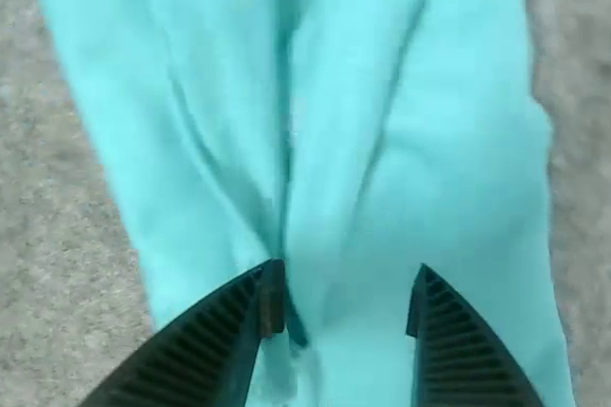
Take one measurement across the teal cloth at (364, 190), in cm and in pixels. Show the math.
Physical span ≈ 12.5 cm
Edge pixels: (123, 219), (545, 169)
Span in the image = √((545 − 123)² + (219 − 169)²) = 425 px
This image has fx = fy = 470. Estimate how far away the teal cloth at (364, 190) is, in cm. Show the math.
Distance = focal length × physical span ÷ span in the image = 470 × 12.5 ÷ 425 = 13.8 cm
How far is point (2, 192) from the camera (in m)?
0.142
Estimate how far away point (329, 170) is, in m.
0.134
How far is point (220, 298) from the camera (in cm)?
11.1
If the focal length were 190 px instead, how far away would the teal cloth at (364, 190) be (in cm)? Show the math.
Distance = focal length × physical span ÷ span in the image = 190 × 12.5 ÷ 425 = 5.6 cm
